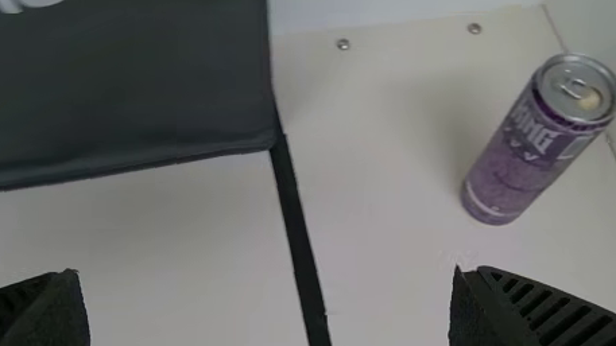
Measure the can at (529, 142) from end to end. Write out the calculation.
Physical size: about 15.4 cm
Edges: (466, 208), (603, 65)
Size in the image = sqrt((603 - 466)^2 + (208 - 65)^2) = 198 px
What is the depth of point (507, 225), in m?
0.462
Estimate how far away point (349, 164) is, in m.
0.477
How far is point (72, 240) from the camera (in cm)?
43.6
